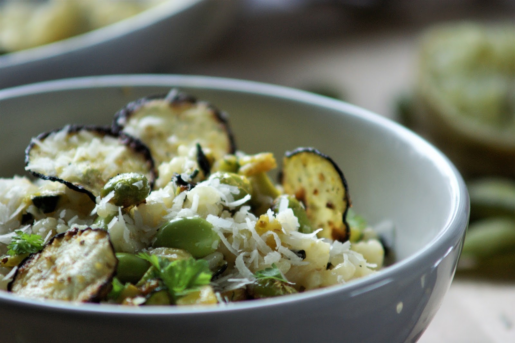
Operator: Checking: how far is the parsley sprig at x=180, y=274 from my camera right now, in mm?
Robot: The parsley sprig at x=180, y=274 sits about 222mm away.
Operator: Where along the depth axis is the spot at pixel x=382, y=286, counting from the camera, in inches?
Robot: The depth is 8.2in.
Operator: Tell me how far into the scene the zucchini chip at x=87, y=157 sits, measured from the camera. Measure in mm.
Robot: Looks like 270mm.
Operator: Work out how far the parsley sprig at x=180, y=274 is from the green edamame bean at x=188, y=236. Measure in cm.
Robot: Around 1.6cm, point to point.
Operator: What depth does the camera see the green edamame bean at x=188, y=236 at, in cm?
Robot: It's about 23.4cm away.
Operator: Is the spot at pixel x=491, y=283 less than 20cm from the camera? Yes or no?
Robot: no
